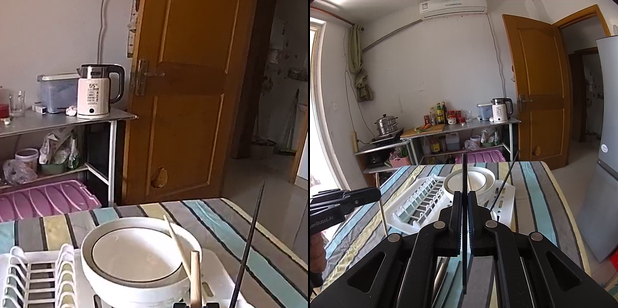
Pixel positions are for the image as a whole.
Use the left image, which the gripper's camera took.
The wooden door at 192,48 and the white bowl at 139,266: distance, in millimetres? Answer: around 1481 millimetres
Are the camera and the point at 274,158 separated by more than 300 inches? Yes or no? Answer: no
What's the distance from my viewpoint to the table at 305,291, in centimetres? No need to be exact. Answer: around 43 centimetres
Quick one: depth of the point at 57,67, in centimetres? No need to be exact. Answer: around 165 centimetres
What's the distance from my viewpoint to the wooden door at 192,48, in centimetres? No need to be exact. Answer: around 168 centimetres
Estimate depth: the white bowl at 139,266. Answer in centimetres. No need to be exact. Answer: around 41 centimetres
